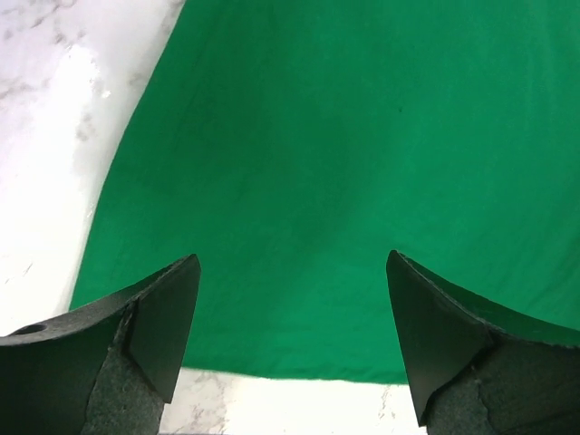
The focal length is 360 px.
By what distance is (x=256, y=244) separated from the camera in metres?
0.21

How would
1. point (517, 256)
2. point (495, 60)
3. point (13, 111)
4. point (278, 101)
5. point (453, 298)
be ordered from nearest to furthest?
point (453, 298), point (13, 111), point (278, 101), point (495, 60), point (517, 256)

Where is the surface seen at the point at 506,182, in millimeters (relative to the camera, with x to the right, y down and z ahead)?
(164, -28, 273)

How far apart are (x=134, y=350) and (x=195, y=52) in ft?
0.44

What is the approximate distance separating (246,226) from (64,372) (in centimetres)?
14.3

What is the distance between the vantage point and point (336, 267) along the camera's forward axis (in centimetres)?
24.0

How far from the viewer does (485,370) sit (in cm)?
7.2

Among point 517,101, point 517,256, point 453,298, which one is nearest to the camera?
point 453,298

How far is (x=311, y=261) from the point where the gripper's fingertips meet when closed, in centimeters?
8.2

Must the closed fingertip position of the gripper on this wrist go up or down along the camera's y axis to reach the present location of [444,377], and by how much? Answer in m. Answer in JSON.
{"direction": "down", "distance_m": 0.023}

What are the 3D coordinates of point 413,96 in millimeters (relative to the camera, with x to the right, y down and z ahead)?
(72, -75, 215)

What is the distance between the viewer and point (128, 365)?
8.7 cm

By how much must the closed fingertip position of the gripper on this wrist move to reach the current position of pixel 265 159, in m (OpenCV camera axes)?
(-0.015, -0.051, 0.044)

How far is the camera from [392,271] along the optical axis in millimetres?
140

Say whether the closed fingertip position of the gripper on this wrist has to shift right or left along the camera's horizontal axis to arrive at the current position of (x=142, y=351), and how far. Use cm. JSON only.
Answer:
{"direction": "left", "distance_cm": 3.9}

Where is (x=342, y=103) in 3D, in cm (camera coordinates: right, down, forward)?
(2.7, -6.5, 19.9)

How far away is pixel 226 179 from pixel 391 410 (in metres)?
0.28

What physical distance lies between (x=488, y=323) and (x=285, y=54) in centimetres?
15.4

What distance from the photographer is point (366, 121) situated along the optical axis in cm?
20.9

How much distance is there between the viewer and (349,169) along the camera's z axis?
21.6cm

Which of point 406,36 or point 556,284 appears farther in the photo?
point 556,284

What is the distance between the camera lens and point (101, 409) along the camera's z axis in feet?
0.25

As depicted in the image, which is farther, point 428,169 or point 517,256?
point 517,256

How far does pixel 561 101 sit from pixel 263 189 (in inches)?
9.37

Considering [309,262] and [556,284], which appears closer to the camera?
[309,262]

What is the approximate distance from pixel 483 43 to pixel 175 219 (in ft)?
0.70

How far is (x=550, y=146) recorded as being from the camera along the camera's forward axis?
0.28 meters
